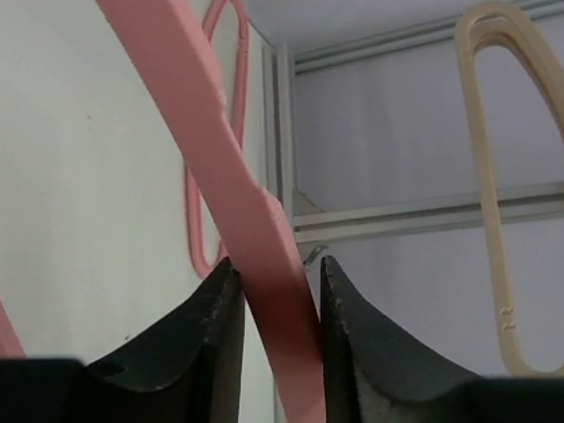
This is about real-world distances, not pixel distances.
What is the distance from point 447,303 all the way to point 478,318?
0.049 metres

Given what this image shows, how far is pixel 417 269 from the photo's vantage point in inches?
33.19

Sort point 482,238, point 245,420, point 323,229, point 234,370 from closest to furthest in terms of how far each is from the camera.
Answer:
point 234,370 < point 245,420 < point 323,229 < point 482,238

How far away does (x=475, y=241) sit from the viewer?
0.819 metres

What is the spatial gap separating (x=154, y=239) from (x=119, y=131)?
10.7 centimetres

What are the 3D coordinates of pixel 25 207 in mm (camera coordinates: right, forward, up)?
(-180, 365, 3)

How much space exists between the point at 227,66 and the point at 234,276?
0.616 m

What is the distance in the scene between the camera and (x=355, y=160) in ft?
2.983

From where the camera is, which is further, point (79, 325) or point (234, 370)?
point (79, 325)

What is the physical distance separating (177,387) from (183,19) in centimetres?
6.8

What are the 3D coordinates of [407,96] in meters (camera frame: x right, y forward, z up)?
(0.213, 0.896, 0.195)

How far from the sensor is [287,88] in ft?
2.677

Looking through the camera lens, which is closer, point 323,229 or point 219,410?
point 219,410

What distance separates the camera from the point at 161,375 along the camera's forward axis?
7.0 cm

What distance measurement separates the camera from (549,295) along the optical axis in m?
0.755

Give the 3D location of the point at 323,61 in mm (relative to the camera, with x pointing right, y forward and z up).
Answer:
(75, 945, 270)

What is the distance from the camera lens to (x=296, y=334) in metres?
0.133

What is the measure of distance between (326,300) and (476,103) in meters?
0.551

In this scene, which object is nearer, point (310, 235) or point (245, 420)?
point (245, 420)

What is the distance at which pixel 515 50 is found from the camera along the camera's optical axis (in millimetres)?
613

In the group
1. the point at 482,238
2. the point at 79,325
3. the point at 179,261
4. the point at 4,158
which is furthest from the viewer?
the point at 482,238

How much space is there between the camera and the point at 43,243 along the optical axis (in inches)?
14.83
